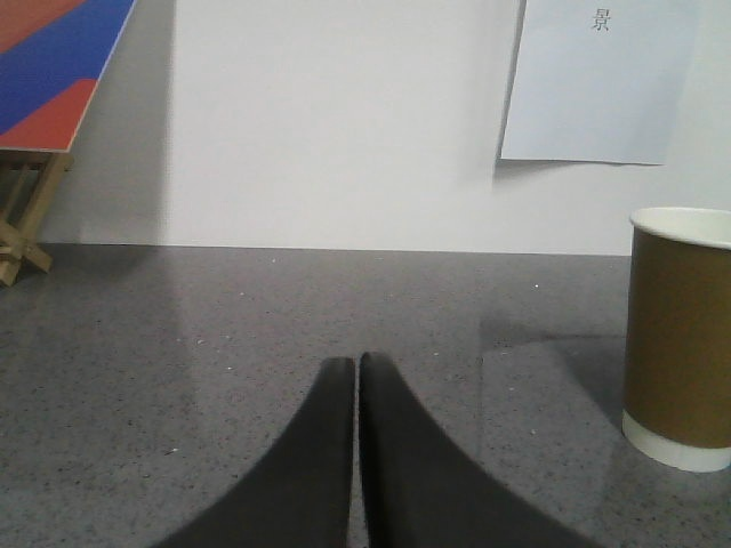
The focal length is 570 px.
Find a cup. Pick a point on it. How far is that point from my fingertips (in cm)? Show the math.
Where the fingertips would meet: pixel (355, 392), depth ≈ 12.0 cm
Cup: pixel (679, 337), depth ≈ 29.6 cm
Forward = object depth - fingertip depth = 29.6 - 12.0 = 17.6 cm
Right of the fingertips ≈ 16.7 cm
Down from the fingertips ≈ 1.4 cm
Distance = √(forward² + right² + down²) = √(17.6² + 16.7² + 1.4²) = 24.3 cm
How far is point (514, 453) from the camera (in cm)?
32.0
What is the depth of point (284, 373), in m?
0.399
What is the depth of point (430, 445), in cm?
8.2
